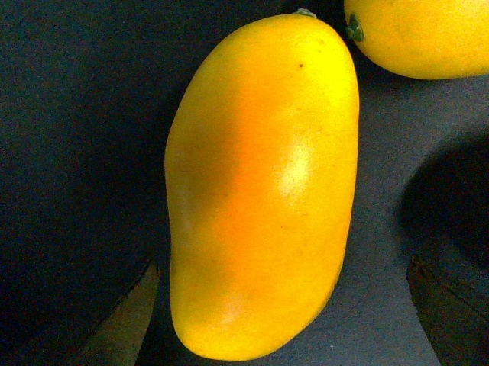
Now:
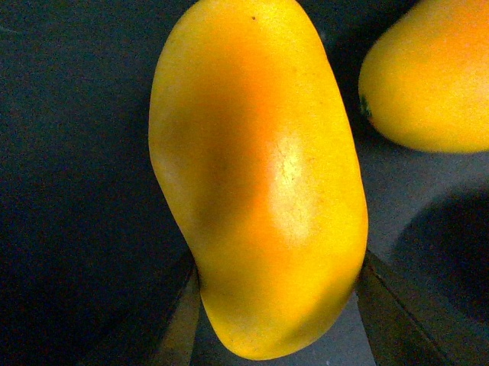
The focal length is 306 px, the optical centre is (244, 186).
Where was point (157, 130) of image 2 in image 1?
moved
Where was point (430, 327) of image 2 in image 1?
on the gripper
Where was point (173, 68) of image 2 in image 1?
moved
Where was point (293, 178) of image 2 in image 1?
moved
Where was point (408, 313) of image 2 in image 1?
on the gripper
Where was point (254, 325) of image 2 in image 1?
moved
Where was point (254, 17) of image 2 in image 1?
moved
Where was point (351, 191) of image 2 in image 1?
moved
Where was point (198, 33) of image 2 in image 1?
moved
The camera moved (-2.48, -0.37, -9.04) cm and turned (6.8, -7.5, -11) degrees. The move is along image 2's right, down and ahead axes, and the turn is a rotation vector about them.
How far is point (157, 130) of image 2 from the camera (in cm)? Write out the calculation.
Same point in image 1: it moved, so can't triangulate
Depth by eye ≈ 8.0 cm
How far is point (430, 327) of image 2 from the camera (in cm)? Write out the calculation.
Same point in image 1: it moves with the camera, so can't triangulate
Depth by eye ≈ 6.4 cm
